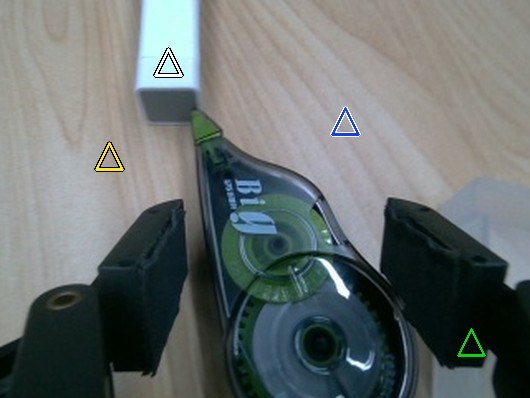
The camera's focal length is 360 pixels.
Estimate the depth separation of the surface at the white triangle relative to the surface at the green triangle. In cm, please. 4.3
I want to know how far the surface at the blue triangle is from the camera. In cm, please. 13.4
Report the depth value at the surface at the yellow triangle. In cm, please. 11.7
